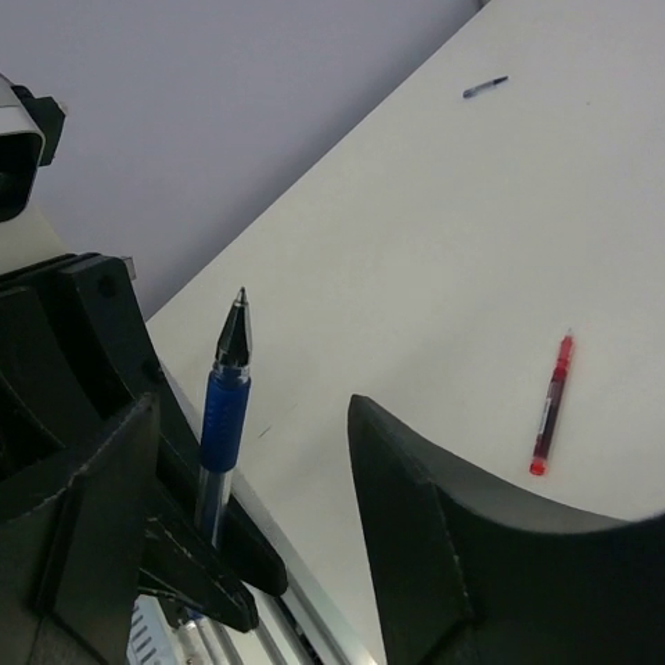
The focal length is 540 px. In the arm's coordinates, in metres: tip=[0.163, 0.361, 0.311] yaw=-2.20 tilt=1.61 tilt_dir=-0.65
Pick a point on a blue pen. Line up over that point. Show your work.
Blue pen: pixel (230, 374)
Spot straight below the gripper: (495, 642)
Error right in the picture ≈ 0.010 m (as if seen from straight overhead; perspective puts the point's pixel left of the landing spot)
Error up in the picture ≈ -0.010 m (as if seen from straight overhead; perspective puts the point's pixel above the landing spot)
Picture right, in the arm's axes = (cos(yaw), sin(yaw)) = (cos(-2.20), sin(-2.20)) = (-0.589, -0.808)
Picture up, in the arm's axes = (-sin(yaw), cos(yaw)) = (0.808, -0.589)
Move = error right × picture right + error up × picture up = 0.010 × (-0.589, -0.808) + (-0.010) × (0.808, -0.589) = (-0.014, -0.002) m
Target = tip + move = (0.163, 0.361) + (-0.014, -0.002) = (0.149, 0.359) m
Distance to move = √((-0.014)² + (-0.002)²) = 0.014 m
Lined up already (within 0.02 m)? 0.014 < 0.02, so yes
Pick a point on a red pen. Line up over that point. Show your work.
Red pen: pixel (556, 387)
Spot straight below the gripper: (495, 642)
Error right in the picture ≈ 0.093 m
Error up in the picture ≈ 0.156 m
Picture right, in the arm's axes = (cos(yaw), sin(yaw)) = (cos(-2.20), sin(-2.20)) = (-0.589, -0.808)
Picture up, in the arm's axes = (-sin(yaw), cos(yaw)) = (0.808, -0.589)
Move = error right × picture right + error up × picture up = 0.093 × (-0.589, -0.808) + 0.156 × (0.808, -0.589) = (0.071, -0.167) m
Target = tip + move = (0.163, 0.361) + (0.071, -0.167) = (0.234, 0.194) m
Distance to move = √(0.071² + (-0.167)²) = 0.181 m
Lined up already (within 0.02 m)? 0.181 ≥ 0.02, so no
